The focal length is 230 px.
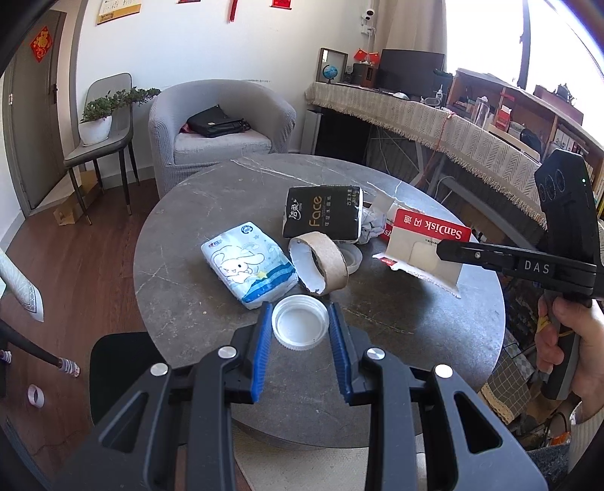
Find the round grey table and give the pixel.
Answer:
(211, 212)

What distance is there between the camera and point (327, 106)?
1347mm

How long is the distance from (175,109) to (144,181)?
0.65 meters

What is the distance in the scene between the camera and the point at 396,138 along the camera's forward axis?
1.42 meters

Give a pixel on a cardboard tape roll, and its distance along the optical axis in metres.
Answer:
(321, 264), 0.168 metres

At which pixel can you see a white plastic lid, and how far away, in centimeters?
(300, 321), 12.0 centimeters

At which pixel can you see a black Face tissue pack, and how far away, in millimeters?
[323, 217], 214 millimeters

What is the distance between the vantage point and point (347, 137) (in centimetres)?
154.2

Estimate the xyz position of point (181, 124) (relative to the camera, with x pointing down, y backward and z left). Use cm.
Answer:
(-73.2, -108.2, 69.0)

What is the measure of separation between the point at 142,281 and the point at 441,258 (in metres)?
0.26

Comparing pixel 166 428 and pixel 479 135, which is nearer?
pixel 166 428

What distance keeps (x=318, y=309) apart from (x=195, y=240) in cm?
15.8

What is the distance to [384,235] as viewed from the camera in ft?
0.85

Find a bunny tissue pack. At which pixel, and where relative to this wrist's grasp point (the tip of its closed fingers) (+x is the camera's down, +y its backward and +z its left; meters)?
(251, 264), offset (-0.023, -0.053, 0.039)

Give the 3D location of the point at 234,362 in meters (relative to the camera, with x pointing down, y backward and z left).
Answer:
(0.040, -0.073, 0.023)

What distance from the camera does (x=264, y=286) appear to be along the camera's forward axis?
0.17 metres

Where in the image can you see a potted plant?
(98, 121)

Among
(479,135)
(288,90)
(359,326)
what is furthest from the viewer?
(288,90)

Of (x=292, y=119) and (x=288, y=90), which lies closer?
(x=292, y=119)

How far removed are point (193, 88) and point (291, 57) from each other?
2.394 ft

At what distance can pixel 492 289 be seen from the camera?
8.76 inches

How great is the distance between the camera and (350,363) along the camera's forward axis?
0.243 feet

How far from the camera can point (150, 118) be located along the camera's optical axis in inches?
27.67
